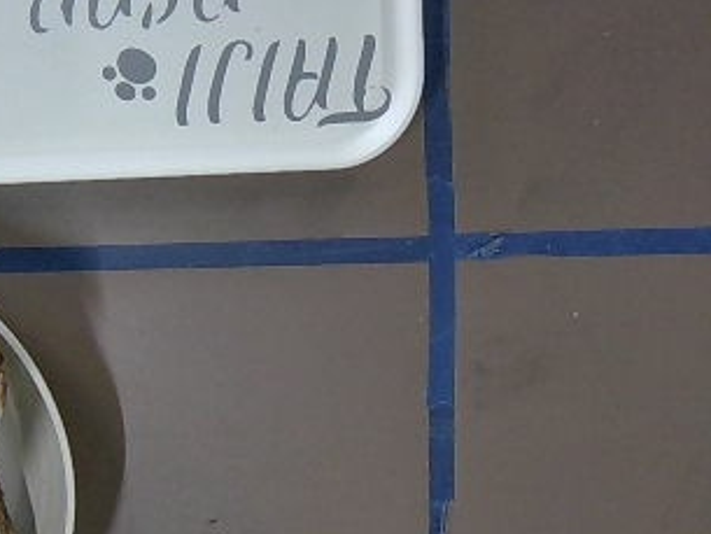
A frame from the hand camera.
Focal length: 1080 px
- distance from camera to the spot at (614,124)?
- Approx. 40 centimetres.
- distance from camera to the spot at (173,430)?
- Approx. 43 centimetres.
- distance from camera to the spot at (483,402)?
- Approx. 42 centimetres.
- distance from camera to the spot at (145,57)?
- Approx. 40 centimetres.
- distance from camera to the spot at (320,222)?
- Approx. 41 centimetres.
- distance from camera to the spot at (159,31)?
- Approx. 40 centimetres.
